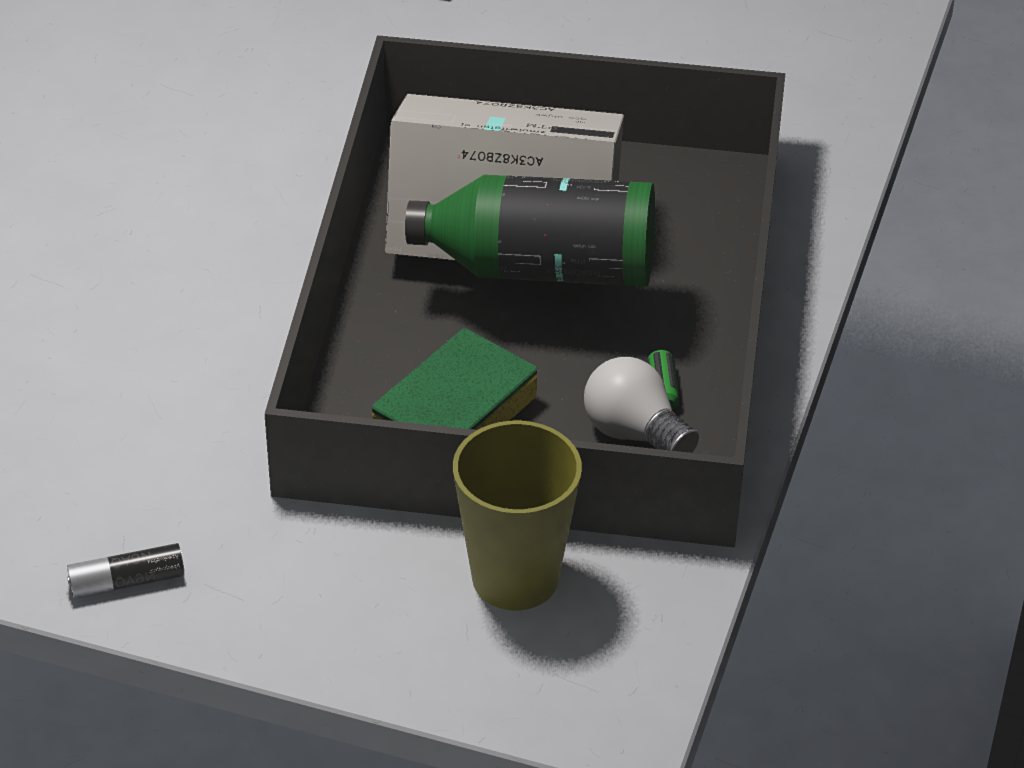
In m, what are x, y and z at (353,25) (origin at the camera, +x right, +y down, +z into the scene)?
(-0.124, -0.281, 2.056)

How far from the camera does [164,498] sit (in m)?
1.687

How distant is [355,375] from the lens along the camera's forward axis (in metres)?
1.767

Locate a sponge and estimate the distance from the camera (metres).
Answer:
[462, 386], 1.714 metres

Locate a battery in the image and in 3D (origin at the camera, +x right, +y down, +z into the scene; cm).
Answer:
[125,570], at (-23.9, 11.5, 161.8)

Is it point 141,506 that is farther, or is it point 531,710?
point 141,506

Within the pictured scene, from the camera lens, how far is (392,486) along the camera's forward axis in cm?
166.7

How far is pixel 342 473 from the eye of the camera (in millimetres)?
1665

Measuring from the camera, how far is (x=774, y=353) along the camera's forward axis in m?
1.791

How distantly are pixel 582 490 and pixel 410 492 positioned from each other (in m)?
0.111

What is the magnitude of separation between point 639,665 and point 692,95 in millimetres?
502

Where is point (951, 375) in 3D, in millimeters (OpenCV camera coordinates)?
(478, -9, 2847)

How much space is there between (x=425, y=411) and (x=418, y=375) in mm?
34

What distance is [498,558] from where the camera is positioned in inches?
62.29

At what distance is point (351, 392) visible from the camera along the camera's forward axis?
1.755 metres

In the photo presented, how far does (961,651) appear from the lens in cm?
256.5

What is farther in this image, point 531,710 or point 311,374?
point 311,374

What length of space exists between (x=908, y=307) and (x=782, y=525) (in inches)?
14.66

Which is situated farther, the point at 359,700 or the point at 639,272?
the point at 639,272
